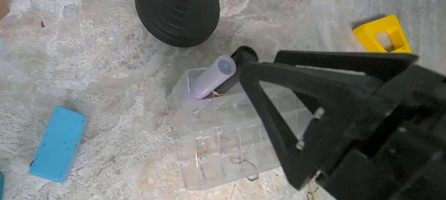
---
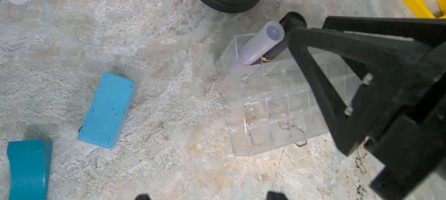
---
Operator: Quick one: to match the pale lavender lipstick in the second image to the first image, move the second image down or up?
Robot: Down.
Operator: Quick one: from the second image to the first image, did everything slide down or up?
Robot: Down.
